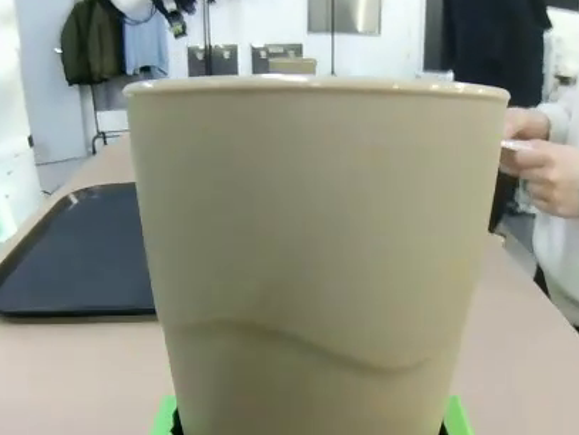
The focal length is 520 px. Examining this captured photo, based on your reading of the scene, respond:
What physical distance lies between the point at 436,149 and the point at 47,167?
4.569 m

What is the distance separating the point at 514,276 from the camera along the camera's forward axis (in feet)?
1.562

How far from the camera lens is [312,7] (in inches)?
155.54

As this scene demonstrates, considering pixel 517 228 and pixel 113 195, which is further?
pixel 517 228

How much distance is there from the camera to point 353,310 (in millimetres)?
79

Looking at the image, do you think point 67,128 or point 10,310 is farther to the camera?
point 67,128

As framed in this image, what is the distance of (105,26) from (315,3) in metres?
1.642

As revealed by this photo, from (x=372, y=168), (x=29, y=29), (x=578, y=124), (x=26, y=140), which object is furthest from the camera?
(x=29, y=29)

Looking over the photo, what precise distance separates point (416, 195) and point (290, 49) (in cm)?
422.1

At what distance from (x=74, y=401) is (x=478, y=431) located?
27.1cm

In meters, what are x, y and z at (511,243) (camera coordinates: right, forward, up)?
(1.135, 2.474, -0.117)

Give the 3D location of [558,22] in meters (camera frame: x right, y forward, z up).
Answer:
(1.593, 2.672, 1.221)

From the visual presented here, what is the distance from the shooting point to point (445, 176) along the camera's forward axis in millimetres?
75

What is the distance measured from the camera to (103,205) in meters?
0.677

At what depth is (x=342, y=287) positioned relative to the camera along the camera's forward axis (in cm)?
7.7

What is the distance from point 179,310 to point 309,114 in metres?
0.043

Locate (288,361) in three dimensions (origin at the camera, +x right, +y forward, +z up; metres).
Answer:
(0.000, 0.084, -0.024)

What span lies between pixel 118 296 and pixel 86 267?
7.8 centimetres

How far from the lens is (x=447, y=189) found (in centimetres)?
7.6

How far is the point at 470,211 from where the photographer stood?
8.1cm

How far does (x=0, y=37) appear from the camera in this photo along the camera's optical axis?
79.5 cm

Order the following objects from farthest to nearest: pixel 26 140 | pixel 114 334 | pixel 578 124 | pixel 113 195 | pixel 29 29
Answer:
pixel 29 29 → pixel 26 140 → pixel 113 195 → pixel 578 124 → pixel 114 334

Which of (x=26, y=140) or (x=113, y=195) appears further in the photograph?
(x=26, y=140)
